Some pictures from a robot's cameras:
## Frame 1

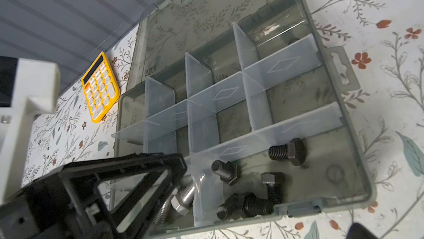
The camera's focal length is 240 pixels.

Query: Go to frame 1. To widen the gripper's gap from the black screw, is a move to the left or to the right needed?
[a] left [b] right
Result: a
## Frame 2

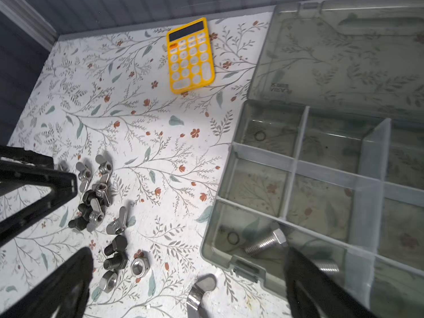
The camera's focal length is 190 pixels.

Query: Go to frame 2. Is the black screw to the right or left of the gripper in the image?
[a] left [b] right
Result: a
